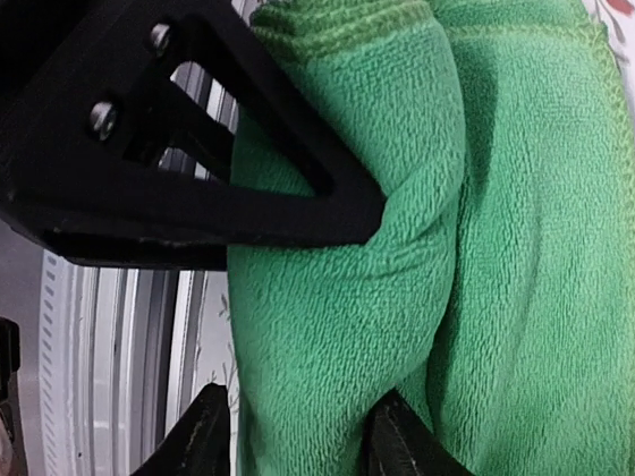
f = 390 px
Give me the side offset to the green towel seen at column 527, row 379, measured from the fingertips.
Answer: right 2.4 in
